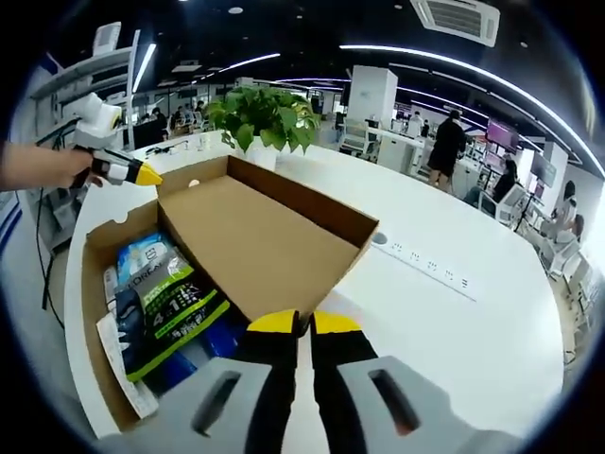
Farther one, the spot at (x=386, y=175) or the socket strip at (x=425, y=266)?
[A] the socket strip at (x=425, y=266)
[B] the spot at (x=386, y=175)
[B]
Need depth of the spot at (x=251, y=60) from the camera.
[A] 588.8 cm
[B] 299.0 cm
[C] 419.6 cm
[C]
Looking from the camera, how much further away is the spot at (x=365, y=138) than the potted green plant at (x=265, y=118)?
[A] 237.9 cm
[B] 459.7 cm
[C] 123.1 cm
[A]
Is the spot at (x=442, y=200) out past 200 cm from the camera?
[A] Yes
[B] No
[B]
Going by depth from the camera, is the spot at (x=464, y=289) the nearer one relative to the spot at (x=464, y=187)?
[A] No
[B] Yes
[B]
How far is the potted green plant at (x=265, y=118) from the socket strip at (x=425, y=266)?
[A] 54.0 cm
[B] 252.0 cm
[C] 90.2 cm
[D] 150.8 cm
[A]
